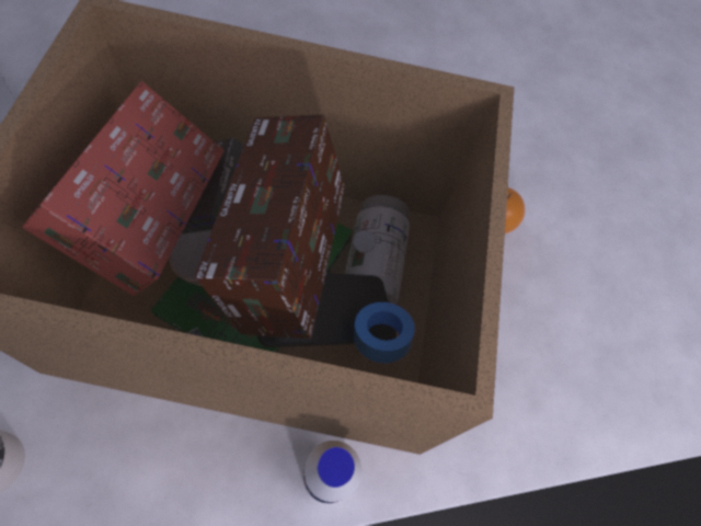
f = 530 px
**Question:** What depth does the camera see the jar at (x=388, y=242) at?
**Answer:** 0.561 meters

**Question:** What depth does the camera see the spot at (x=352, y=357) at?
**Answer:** 0.578 meters

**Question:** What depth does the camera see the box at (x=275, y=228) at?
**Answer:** 0.365 meters

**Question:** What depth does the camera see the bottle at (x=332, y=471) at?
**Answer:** 0.424 meters

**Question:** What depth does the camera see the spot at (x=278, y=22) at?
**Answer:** 0.795 meters

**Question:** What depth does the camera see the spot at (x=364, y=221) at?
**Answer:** 0.580 meters

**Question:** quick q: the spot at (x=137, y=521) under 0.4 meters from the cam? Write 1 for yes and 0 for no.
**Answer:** 0

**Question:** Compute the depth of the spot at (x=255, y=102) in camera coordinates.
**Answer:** 0.544 meters

